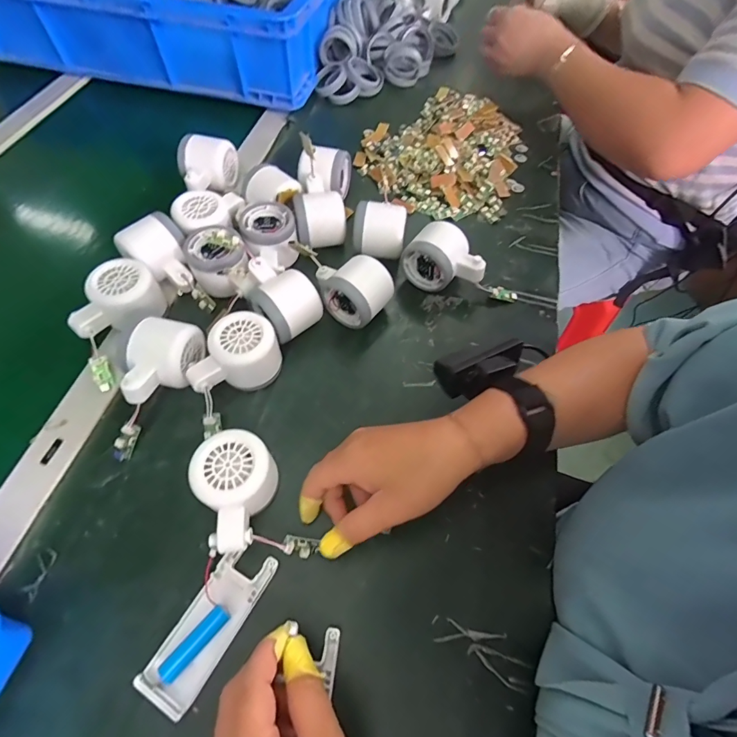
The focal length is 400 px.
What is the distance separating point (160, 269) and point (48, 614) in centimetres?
30.5

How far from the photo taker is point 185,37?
0.549 m

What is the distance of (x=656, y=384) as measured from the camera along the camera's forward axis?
278 mm

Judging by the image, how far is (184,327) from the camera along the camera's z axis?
14.47 inches

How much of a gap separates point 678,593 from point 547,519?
0.400ft

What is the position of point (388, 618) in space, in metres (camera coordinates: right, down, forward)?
(0.015, 0.185, 0.297)

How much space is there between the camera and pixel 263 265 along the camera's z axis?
396 millimetres

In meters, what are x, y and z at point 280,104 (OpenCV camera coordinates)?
(-0.131, -0.391, 0.596)

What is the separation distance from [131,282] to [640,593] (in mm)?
453

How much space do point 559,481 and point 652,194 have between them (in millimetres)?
486

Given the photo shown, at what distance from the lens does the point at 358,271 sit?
1.342ft

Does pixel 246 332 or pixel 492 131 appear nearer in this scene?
pixel 246 332

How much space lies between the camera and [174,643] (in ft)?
0.907

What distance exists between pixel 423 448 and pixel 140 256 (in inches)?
13.41

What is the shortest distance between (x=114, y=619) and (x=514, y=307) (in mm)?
450

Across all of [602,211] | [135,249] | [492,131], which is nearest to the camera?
[135,249]

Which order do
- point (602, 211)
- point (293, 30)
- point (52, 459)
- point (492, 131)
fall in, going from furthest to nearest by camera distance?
point (602, 211)
point (492, 131)
point (293, 30)
point (52, 459)

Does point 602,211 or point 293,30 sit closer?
point 293,30

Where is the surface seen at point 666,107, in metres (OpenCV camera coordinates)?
(0.350, -0.307, 0.472)

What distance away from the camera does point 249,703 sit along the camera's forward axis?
0.710 ft

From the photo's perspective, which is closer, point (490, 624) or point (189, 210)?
point (490, 624)

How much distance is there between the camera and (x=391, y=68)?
2.076 ft

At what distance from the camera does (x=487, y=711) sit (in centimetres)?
27.1
